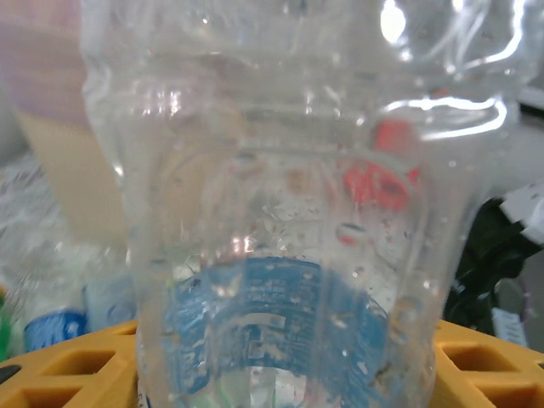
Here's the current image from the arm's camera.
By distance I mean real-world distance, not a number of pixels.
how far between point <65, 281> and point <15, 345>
3.7 inches

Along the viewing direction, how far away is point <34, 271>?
16.9 inches

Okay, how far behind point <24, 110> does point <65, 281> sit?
3.8 inches

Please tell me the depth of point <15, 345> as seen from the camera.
13.6 inches

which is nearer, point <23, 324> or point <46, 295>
point <23, 324>

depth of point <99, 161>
13.9 inches

